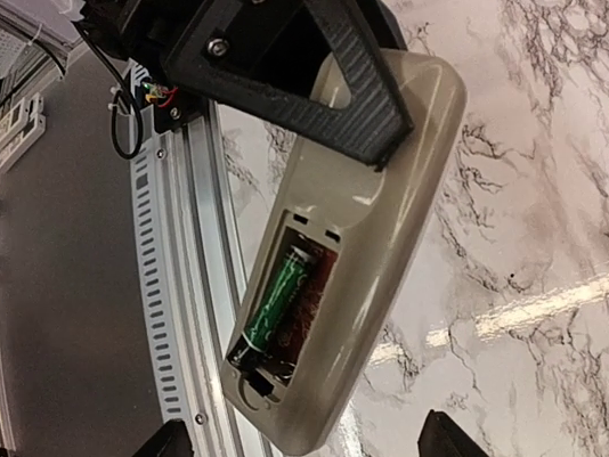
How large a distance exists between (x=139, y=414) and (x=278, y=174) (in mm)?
283

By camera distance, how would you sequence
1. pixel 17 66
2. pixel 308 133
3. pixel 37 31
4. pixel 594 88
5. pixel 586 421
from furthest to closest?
pixel 17 66, pixel 37 31, pixel 594 88, pixel 586 421, pixel 308 133

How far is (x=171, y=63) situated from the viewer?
4.65 inches

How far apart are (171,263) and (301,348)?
28.4 cm

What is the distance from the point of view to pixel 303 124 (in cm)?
10.2

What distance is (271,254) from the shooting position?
0.121 meters

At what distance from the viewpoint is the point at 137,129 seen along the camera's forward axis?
424 millimetres

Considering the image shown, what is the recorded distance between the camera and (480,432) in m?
0.240

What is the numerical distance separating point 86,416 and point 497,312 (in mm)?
453

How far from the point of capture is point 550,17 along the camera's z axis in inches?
10.82

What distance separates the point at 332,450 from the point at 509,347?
0.158 meters

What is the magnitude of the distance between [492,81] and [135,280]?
1.286ft

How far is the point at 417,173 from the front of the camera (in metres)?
0.095

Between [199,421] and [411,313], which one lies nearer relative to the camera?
[411,313]

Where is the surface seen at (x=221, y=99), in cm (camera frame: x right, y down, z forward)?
(-2.5, -3.9, 11.3)

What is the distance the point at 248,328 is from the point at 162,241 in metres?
0.290

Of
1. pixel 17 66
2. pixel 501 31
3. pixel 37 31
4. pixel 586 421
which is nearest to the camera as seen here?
pixel 586 421

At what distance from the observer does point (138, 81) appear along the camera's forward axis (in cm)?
45.4

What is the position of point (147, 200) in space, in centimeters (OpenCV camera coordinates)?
(-16.9, -3.1, 40.1)

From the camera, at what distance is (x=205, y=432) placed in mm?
321

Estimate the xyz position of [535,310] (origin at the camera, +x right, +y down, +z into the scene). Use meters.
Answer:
(0.166, 0.057, 0.244)

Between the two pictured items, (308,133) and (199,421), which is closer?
(308,133)
